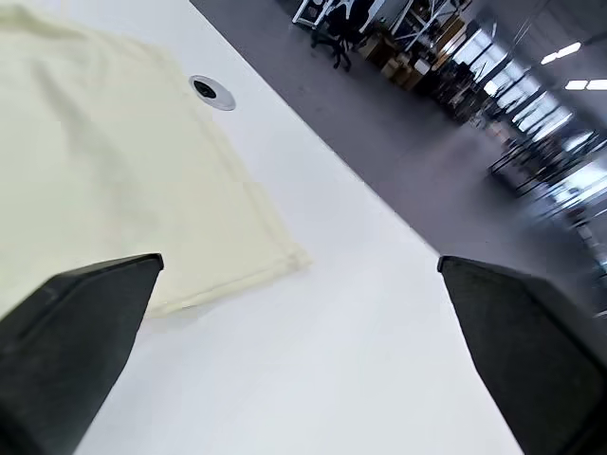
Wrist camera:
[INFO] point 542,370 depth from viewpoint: 5.6 cm
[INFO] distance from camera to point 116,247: 18.9 cm
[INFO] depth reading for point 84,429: 6.1 cm
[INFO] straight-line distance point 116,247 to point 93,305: 14.7 cm
